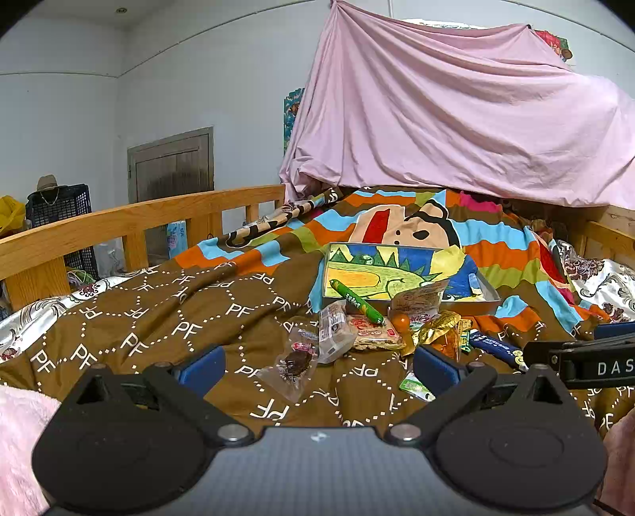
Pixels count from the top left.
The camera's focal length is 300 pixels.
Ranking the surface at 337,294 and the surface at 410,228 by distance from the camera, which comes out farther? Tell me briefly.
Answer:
the surface at 410,228
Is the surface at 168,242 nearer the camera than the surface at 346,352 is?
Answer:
no
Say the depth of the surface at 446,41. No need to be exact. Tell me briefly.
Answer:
I'd estimate 87 centimeters.
